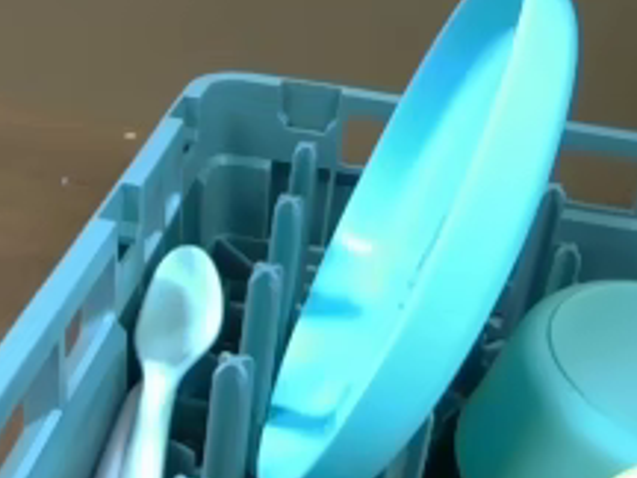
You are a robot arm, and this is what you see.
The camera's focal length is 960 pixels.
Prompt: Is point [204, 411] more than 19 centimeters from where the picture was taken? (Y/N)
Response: Y

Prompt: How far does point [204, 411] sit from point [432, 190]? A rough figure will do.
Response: That's roughly 12 centimeters.

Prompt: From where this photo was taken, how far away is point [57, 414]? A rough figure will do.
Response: It's 29 centimeters away.

